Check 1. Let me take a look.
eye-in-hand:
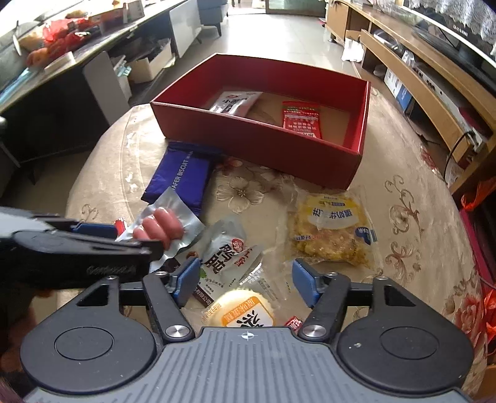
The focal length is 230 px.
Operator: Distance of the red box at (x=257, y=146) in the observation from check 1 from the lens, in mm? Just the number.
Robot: 263
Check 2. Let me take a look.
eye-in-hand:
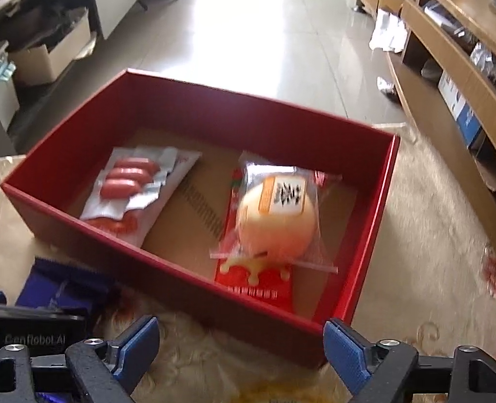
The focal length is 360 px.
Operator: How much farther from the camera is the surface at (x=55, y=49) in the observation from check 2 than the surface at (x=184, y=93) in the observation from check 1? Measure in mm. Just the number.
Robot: 395
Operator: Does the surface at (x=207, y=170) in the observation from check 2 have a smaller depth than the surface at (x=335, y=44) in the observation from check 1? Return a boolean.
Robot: True
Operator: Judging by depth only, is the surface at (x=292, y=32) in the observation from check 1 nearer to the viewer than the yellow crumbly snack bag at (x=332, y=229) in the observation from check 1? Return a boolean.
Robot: False
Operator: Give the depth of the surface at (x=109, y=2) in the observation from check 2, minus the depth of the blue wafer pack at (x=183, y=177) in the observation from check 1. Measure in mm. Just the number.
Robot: 700
